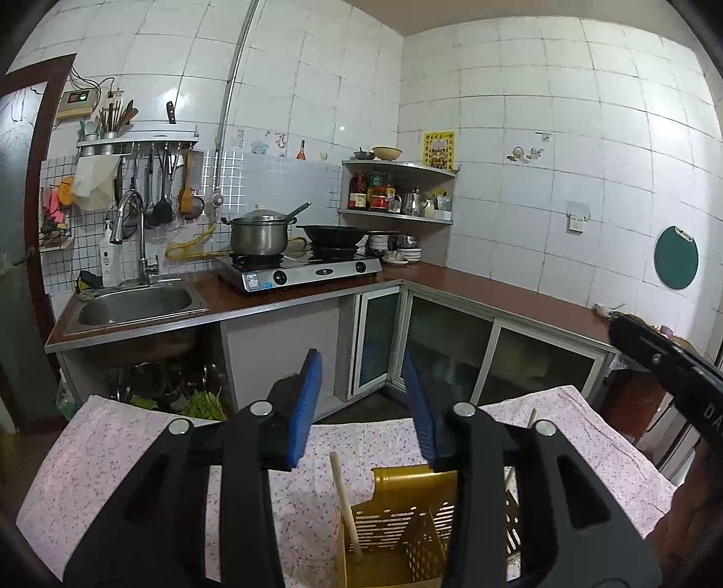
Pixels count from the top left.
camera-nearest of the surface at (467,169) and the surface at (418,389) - The surface at (418,389).
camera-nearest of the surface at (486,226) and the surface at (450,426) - The surface at (450,426).
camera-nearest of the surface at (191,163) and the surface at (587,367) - The surface at (587,367).
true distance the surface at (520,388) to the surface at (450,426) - 129.7 cm.
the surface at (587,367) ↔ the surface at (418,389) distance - 117.9 cm.
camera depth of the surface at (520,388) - 107.8 cm.
